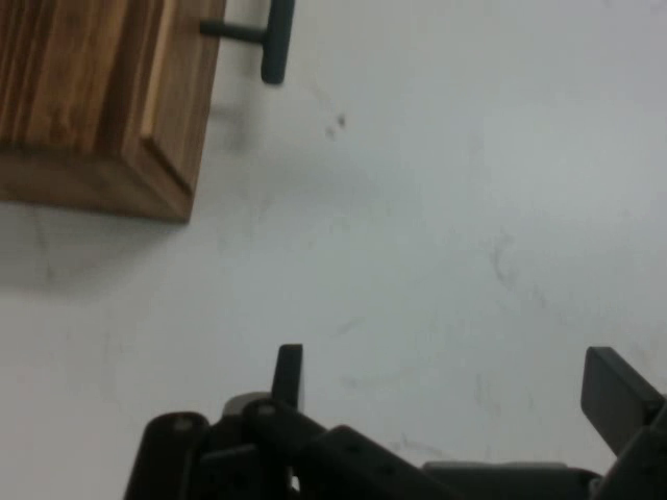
| nearer to lens (pixel (573,348) / pixel (142,153)) | pixel (142,153) |
| pixel (530,185) or the box at (99,99) farther away | pixel (530,185) |
| pixel (615,330) z-depth (inches) | 16.8 |
| distance pixel (142,153) to the box at (99,99) (inches) | 1.4 |
| pixel (67,319) depth value (inches) | 17.1 |
